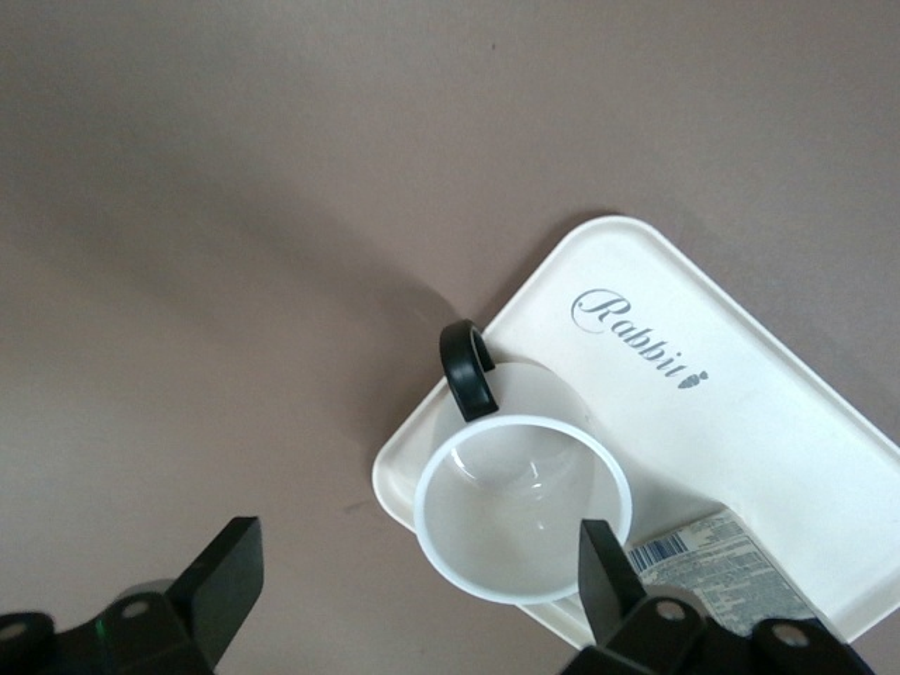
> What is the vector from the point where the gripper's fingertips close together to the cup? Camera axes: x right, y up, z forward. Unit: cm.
5.0, -1.1, 15.9
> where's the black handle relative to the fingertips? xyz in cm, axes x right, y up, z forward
1.6, 5.5, 7.2
